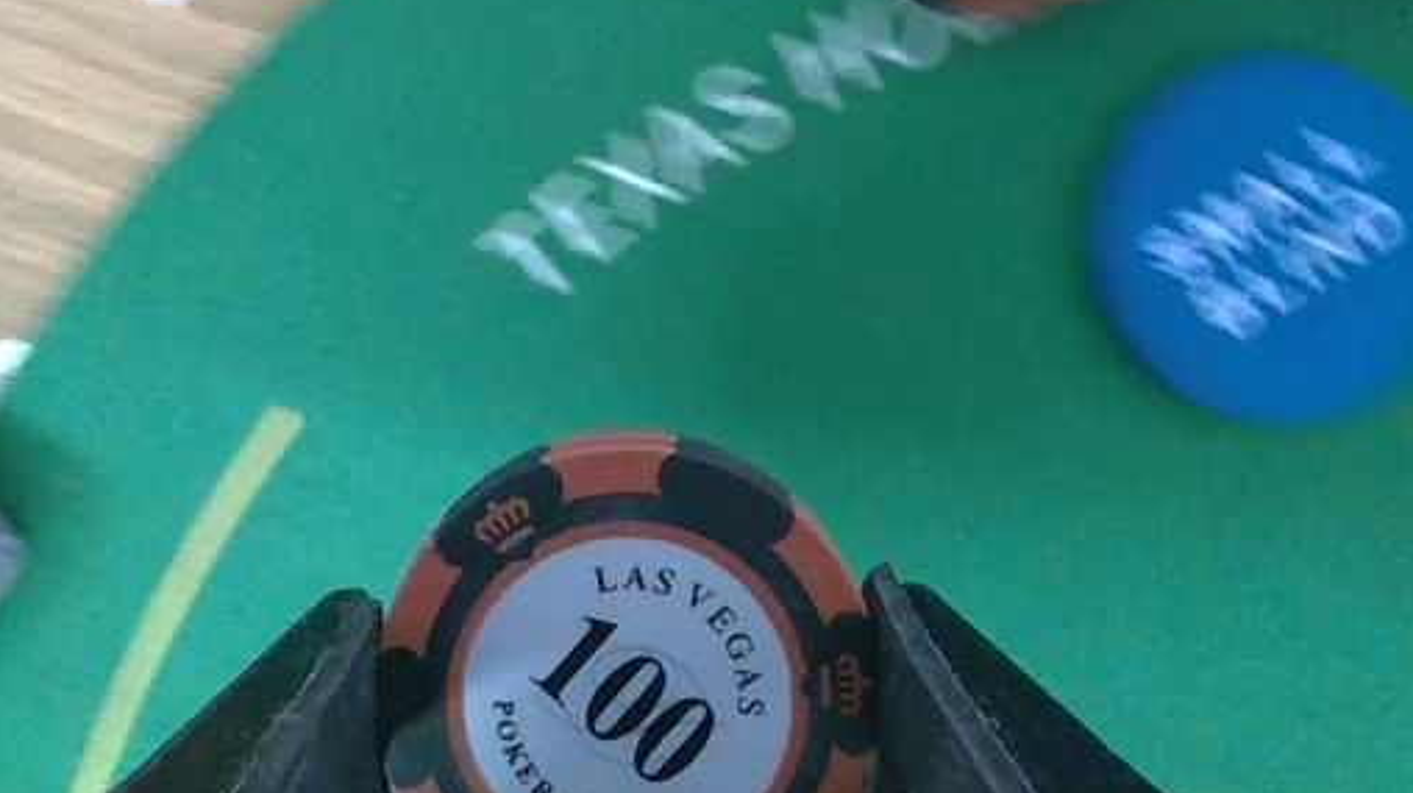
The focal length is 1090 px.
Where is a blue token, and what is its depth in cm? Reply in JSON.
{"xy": [1280, 215], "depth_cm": 14.4}
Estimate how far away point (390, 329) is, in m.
0.151
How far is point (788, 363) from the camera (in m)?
0.150
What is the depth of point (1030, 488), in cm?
14.9
